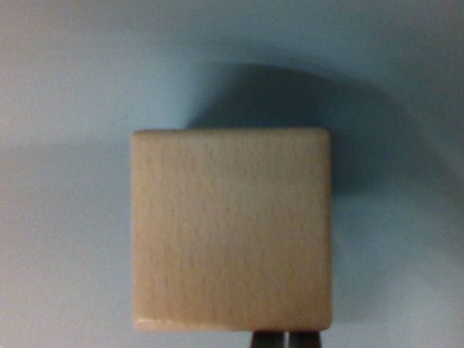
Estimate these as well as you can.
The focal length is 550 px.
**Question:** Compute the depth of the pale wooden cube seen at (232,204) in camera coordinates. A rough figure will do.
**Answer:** 12 cm

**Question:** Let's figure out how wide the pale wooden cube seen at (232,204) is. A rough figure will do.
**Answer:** 4 cm

